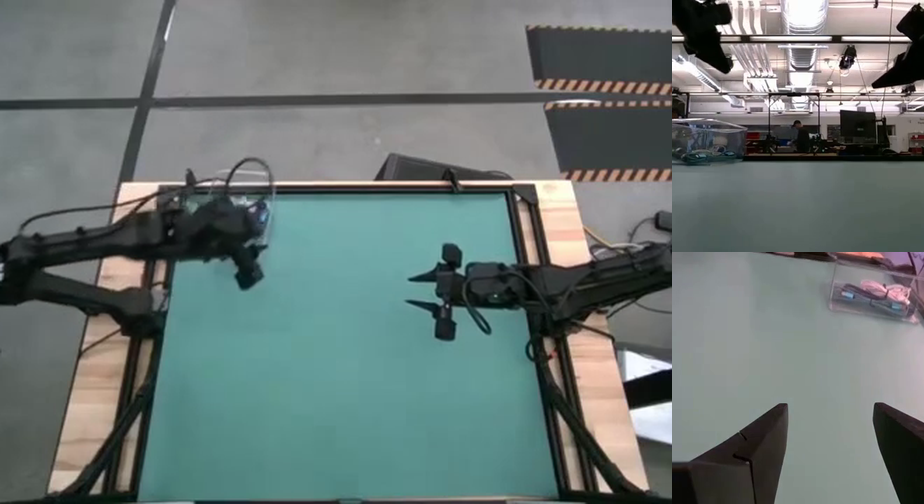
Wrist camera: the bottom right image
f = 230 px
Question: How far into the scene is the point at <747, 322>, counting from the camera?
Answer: approximately 14.9 inches

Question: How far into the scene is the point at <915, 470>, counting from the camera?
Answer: approximately 2.8 inches

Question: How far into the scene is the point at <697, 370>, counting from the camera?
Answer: approximately 11.8 inches

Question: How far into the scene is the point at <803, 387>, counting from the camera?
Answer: approximately 11.9 inches

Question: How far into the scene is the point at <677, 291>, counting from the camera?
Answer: approximately 16.1 inches

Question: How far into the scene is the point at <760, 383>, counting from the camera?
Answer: approximately 11.7 inches

